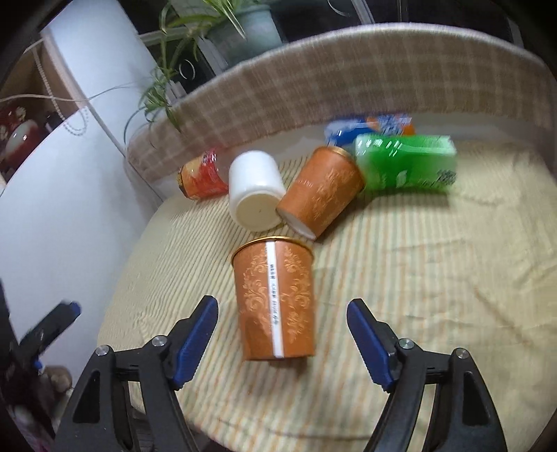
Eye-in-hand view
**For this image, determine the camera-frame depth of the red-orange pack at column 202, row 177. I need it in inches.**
Its depth is about 13.7 inches.

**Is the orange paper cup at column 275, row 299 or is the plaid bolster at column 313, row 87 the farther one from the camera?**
It's the plaid bolster.

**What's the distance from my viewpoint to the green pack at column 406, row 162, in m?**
Looks like 0.183 metres.

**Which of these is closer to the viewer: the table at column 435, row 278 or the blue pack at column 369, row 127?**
The closer one is the table.

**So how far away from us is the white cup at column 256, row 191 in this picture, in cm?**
That's 22.4 centimetres.

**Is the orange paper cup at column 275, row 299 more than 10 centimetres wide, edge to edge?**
No

